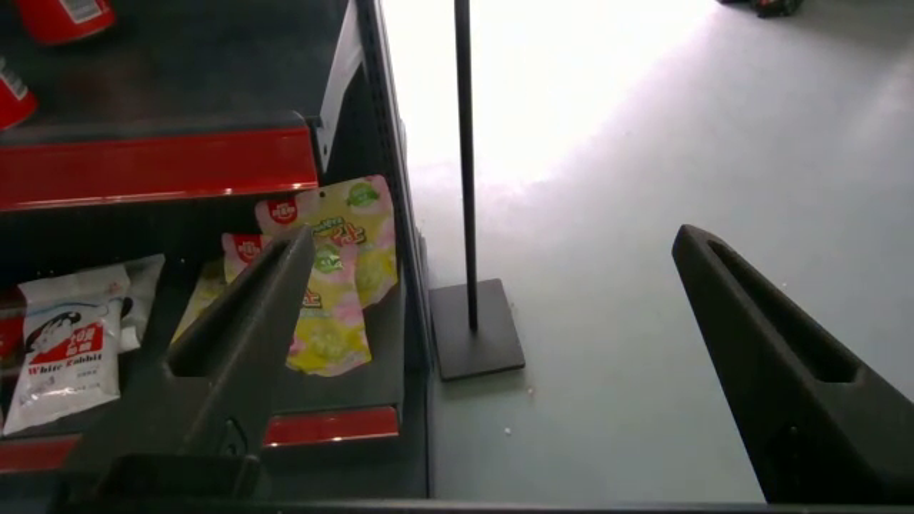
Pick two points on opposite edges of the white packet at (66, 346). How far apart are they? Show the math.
Physical span: about 21.2 cm
Opposite edges: (60, 418), (73, 274)
Apparent span = sqrt((73 - 60)^2 + (418 - 274)^2) = 145 px
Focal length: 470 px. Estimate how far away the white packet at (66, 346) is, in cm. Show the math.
Distance = focal length * physical span / apparent span = 470 * 21.2 / 145 = 68.7 cm
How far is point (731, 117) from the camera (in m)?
1.946
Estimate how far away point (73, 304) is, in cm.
68.1
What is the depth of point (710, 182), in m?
1.712
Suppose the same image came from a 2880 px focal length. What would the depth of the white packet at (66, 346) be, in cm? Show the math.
Distance = focal length * physical span / apparent span = 2880 * 21.2 / 145 = 421.1 cm
